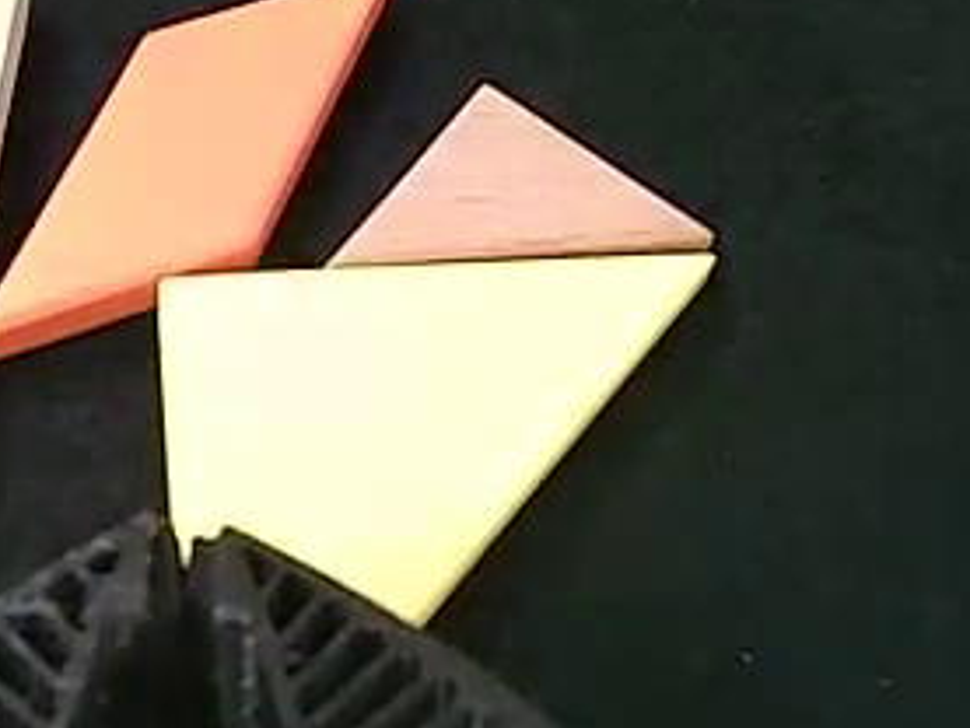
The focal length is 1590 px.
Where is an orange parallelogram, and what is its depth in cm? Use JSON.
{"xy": [194, 155], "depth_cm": 19.4}
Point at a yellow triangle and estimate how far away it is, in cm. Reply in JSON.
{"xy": [369, 397], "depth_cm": 18.8}
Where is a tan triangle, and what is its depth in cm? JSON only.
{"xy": [523, 197], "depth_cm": 19.9}
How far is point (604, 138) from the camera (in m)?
0.204
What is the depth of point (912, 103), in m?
0.208
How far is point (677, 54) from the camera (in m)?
0.209
